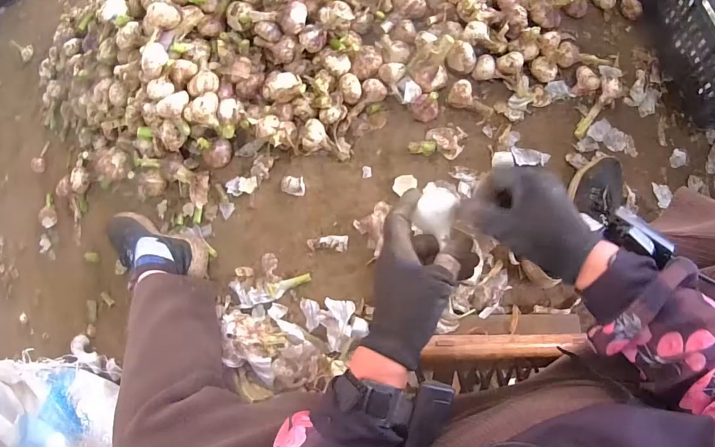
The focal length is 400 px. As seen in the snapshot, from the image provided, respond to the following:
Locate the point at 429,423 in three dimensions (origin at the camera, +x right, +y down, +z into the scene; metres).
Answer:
(0.058, 0.171, 0.306)

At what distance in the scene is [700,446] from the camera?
0.120 metres

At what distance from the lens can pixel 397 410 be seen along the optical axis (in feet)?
1.021

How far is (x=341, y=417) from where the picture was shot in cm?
29.6

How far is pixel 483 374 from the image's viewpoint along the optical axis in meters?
0.442

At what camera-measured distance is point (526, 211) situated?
307mm

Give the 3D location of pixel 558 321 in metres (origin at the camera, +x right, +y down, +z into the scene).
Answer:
(0.313, 0.152, 0.553)

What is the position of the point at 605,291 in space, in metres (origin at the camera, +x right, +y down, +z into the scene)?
(0.208, 0.055, 0.286)

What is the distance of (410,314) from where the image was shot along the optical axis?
31.8 centimetres

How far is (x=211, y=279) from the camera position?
668mm

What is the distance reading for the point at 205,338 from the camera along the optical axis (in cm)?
51.9

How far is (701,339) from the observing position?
0.224m
